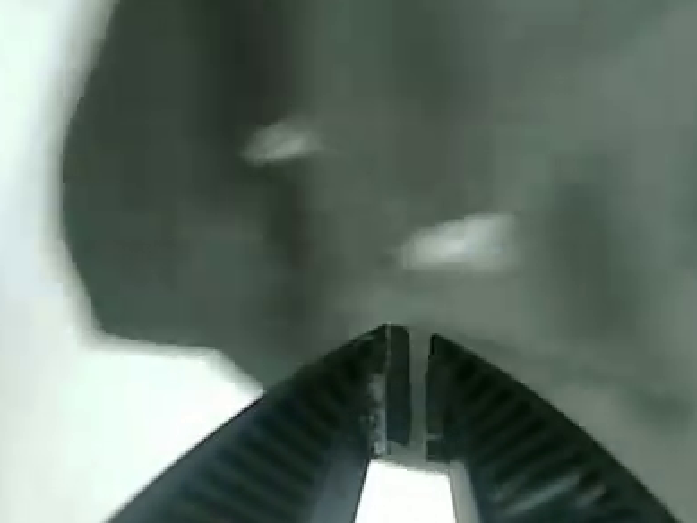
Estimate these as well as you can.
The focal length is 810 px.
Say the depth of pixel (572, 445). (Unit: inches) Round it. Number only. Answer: 4
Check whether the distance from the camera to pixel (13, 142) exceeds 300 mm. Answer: no
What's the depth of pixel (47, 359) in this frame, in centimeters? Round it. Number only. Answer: 18
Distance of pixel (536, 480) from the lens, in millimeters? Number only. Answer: 95
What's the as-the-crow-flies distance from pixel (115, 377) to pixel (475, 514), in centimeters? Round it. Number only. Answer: 11
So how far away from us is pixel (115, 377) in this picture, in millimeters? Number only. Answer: 182
